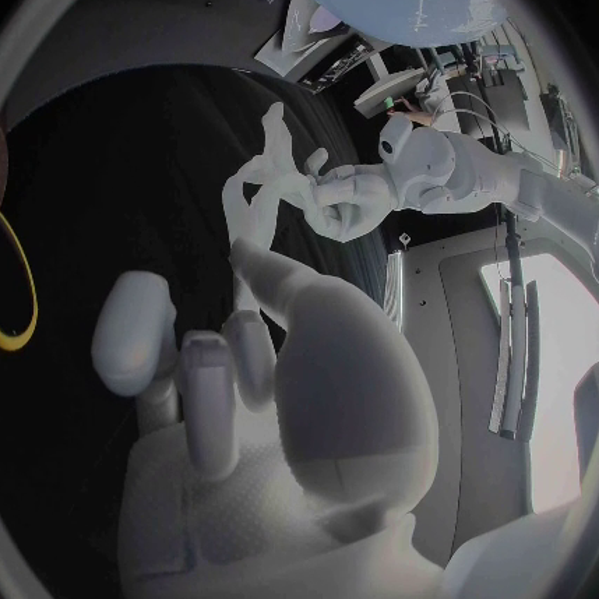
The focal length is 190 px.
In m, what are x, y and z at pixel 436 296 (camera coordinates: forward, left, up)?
(1.778, -1.501, 0.044)

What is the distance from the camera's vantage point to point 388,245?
2616 mm

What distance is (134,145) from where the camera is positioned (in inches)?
12.22

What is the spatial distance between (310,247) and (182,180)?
2.062 feet

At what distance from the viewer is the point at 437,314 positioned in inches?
64.62

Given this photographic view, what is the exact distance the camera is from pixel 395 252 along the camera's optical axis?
2.619 meters

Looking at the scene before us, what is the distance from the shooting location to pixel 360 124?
6.150 ft

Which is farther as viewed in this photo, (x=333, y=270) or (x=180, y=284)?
(x=333, y=270)

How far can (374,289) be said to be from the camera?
1.829 m

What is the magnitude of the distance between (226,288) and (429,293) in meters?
2.137

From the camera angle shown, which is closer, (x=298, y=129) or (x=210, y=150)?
(x=210, y=150)

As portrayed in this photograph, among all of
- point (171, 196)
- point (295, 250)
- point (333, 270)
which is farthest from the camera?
point (333, 270)

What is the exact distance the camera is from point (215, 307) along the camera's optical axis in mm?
488

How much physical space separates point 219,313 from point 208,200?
0.901ft

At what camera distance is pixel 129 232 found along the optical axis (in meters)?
0.309

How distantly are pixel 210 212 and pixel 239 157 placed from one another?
24.6cm

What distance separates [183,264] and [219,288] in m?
0.118

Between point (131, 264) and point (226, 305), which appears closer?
point (131, 264)

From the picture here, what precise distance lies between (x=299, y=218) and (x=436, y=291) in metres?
1.817

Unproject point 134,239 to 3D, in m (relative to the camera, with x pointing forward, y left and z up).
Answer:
(0.320, 0.373, 0.119)

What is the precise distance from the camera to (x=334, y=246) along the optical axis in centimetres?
114.3

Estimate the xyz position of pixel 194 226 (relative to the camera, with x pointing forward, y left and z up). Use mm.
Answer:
(451, 282, 164)

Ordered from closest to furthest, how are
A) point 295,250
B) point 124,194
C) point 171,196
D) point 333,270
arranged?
point 124,194 < point 171,196 < point 295,250 < point 333,270
